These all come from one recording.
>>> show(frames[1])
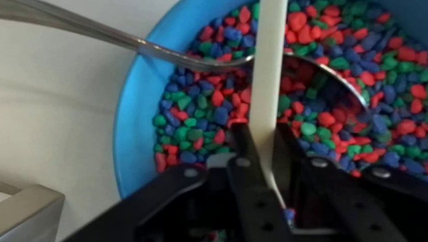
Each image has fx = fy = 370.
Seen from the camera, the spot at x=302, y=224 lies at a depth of 5.1 inches.
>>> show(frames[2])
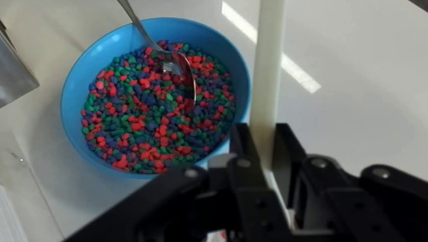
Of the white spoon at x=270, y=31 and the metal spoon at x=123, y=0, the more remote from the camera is the metal spoon.
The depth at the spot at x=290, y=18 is 18.2 inches.
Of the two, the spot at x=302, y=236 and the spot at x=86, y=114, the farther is the spot at x=86, y=114.
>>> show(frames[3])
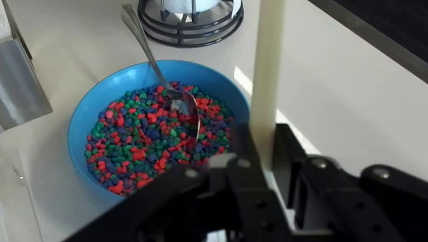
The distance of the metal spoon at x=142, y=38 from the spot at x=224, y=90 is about 4.3 inches.
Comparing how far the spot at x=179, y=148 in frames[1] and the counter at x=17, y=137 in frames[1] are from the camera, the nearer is the spot at x=179, y=148 in frames[1].
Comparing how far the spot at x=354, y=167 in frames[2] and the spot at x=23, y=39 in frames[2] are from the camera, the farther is the spot at x=23, y=39 in frames[2].
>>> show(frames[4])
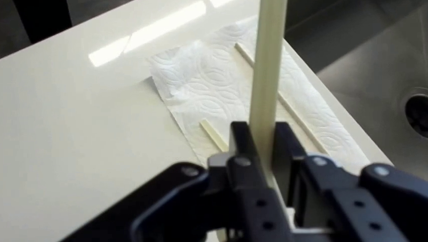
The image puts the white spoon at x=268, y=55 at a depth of 6.0 inches.
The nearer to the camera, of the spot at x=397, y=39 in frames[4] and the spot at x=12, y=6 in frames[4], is the spot at x=397, y=39 in frames[4].
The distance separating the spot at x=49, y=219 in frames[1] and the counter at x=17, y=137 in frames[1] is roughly 2.5 inches.
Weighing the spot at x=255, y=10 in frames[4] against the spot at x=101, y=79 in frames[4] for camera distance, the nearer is the spot at x=101, y=79 in frames[4].
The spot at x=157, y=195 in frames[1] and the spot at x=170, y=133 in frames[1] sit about 3.5 inches from each other.
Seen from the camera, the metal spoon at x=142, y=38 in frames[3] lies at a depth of 16.2 inches.
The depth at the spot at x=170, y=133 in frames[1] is 7.6 inches.
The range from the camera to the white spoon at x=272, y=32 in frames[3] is 5.9 inches.
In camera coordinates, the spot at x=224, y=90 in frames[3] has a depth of 15.5 inches.
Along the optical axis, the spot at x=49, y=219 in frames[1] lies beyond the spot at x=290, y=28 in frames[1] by 2.7 inches.
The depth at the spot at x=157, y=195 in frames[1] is 4.2 inches.
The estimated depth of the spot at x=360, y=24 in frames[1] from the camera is 6.9 inches.
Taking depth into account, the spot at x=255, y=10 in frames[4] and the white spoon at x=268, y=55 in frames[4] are 14.6 inches apart.
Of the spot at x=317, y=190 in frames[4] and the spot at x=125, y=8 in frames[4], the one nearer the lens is the spot at x=317, y=190 in frames[4].
